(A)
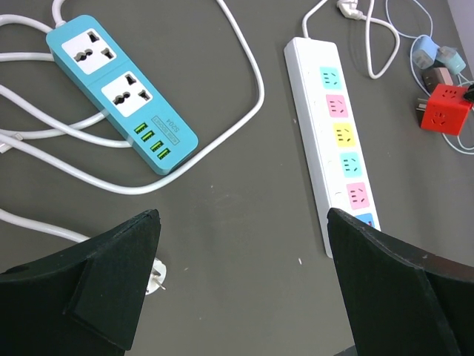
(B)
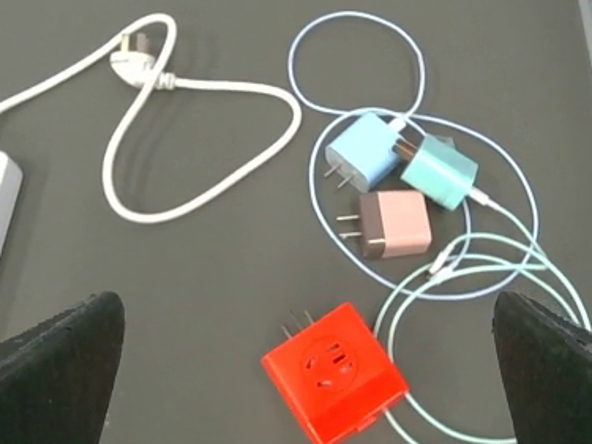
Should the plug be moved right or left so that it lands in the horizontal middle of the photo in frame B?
left
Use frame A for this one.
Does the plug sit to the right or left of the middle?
right
